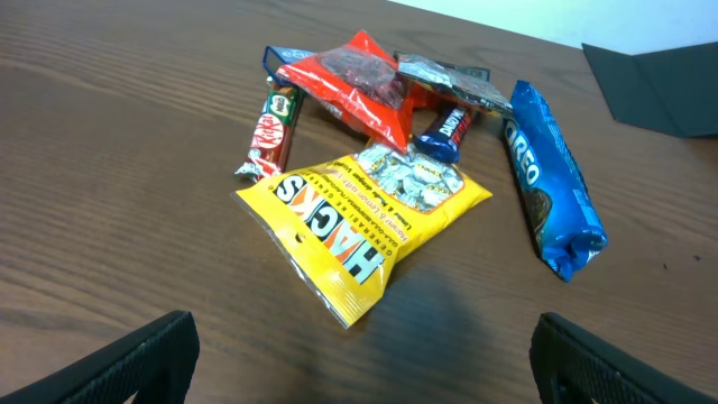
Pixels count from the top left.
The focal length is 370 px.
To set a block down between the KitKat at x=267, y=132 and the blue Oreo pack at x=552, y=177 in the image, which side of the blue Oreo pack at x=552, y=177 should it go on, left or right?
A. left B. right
A. left
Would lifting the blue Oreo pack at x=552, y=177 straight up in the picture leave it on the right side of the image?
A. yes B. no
A. yes
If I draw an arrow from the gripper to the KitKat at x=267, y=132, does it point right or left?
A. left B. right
A. left
